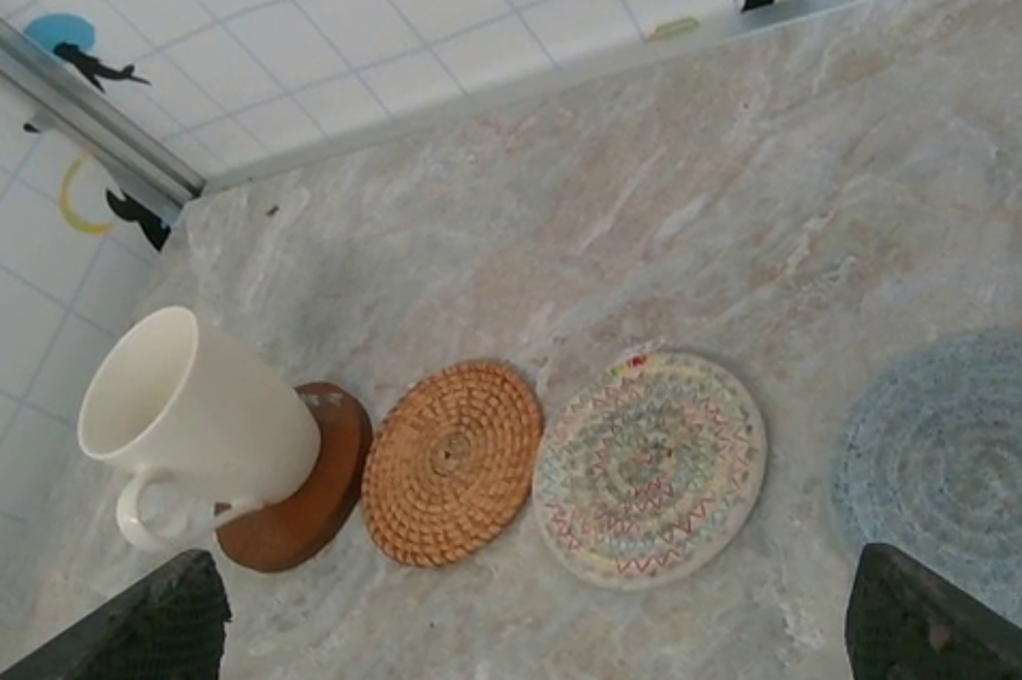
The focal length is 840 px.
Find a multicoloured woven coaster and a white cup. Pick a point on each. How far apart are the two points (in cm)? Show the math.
Multicoloured woven coaster: pixel (651, 467), depth ≈ 35.2 cm
White cup: pixel (184, 409), depth ≈ 38.1 cm
Difference in the image plane ≈ 20.9 cm
Depth difference = 38.1 − 35.2 = 2.9 cm
Distance = √(difference in the image plane² + depth difference²) = √(20.9² + 2.9²) = 21.1 cm
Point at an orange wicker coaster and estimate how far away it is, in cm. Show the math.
Position in the image: (452, 462)
Edges: (428, 566), (472, 361)
Size in the image = √((472 − 428)² + (566 − 361)²) = 210 px
True size ≈ 10.6 cm
Distance = focal length × true size ÷ size in the image = 840 × 10.6 ÷ 210 = 42.4 cm
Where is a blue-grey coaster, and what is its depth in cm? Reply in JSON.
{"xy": [993, 458], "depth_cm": 28.2}
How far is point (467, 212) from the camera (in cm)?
52.6
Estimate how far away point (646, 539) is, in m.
0.334
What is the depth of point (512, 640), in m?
0.350
